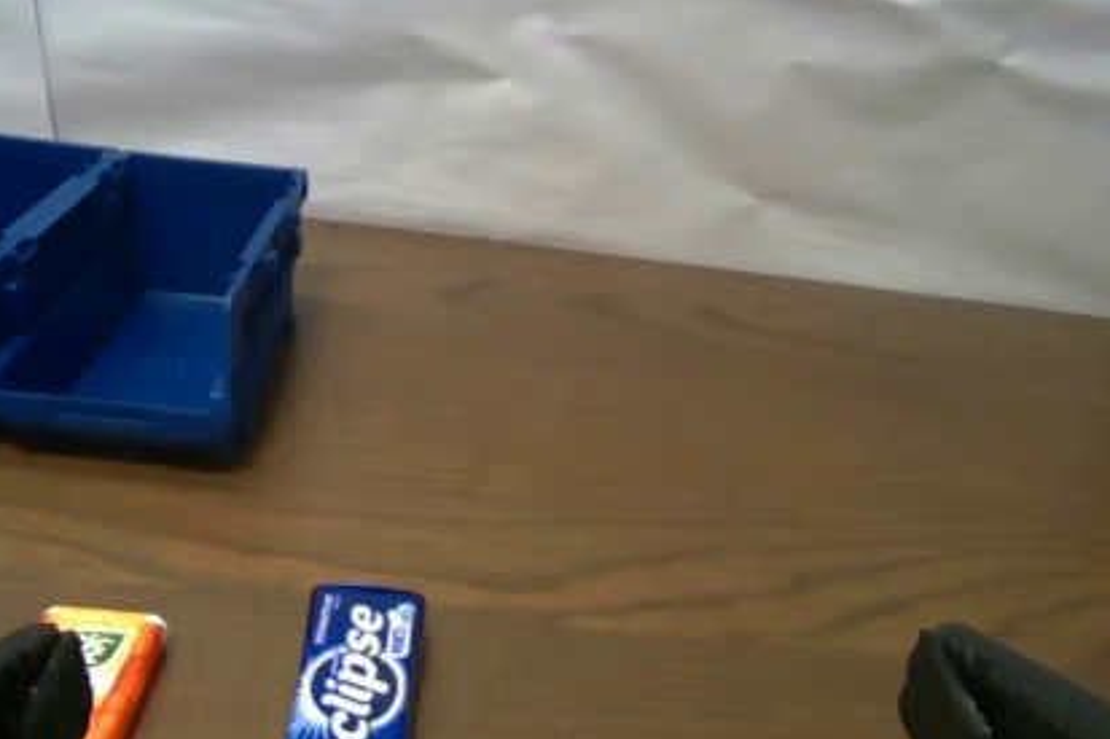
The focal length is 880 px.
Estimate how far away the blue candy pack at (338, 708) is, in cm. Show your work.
Physical size ≈ 3.3 cm
Edge pixels: (295, 705), (410, 715)
Size in the image = √((410 - 295)² + (715 - 705)²) = 115 px
Depth = focal length · physical size / size in the image = 880 · 3.3 / 115 = 25.3 cm
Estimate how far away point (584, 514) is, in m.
0.381
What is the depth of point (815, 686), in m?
0.316
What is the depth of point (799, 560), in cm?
37.4
